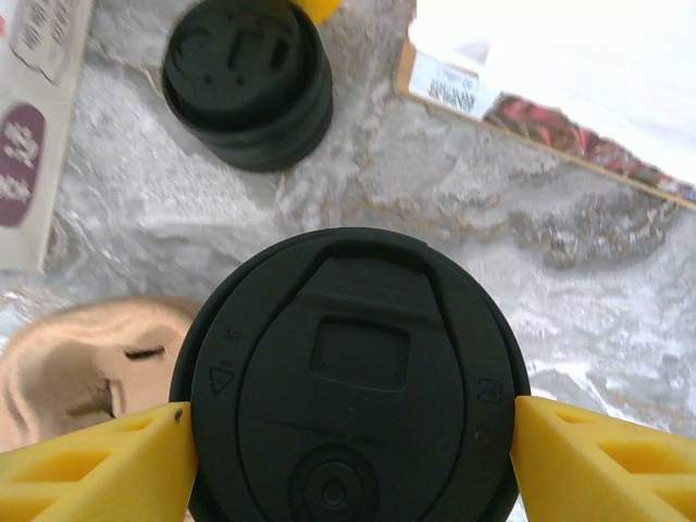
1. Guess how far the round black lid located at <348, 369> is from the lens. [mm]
Roughly 90 mm.
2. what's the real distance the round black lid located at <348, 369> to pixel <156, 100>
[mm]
They're about 261 mm apart.
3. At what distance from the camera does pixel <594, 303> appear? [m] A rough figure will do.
Roughly 0.27 m from the viewpoint.
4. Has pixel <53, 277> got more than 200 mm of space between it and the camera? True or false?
True
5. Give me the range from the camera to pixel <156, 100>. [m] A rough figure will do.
Approximately 0.28 m.
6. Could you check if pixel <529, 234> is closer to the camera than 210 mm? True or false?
False
